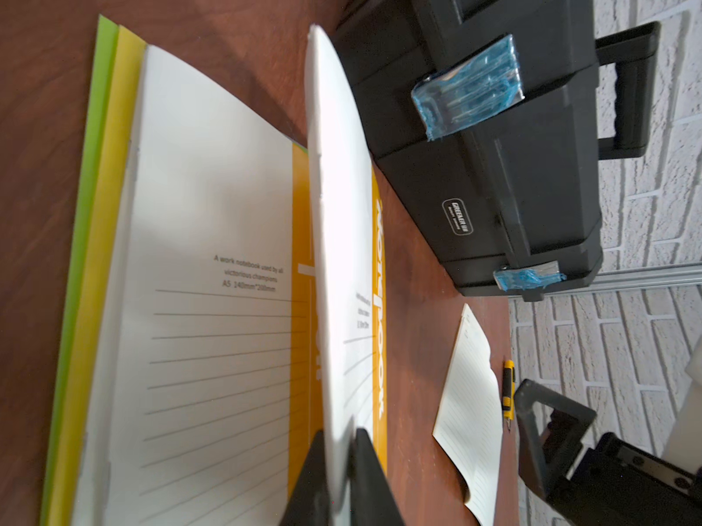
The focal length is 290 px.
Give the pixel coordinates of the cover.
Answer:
[339, 218]

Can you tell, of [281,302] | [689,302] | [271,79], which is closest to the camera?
[281,302]

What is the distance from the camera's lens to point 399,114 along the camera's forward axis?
261 millimetres

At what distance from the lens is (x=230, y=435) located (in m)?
0.135

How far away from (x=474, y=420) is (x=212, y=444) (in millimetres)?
428

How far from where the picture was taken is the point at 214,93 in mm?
152

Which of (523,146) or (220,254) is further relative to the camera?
(523,146)

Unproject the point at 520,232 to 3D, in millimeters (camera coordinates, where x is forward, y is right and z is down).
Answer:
(330, 185, -31)

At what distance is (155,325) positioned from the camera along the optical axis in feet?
0.385

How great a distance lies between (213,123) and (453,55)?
0.543 feet

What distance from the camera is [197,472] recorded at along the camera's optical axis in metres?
0.122

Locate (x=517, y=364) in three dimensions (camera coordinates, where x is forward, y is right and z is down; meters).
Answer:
(0.815, 0.454, 0.262)

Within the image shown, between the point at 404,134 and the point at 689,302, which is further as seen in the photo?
the point at 689,302

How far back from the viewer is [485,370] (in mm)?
511

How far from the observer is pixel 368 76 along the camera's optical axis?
242 mm

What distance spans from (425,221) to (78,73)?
32.2 cm

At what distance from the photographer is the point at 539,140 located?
251 millimetres

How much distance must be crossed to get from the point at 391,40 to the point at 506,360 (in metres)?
0.691
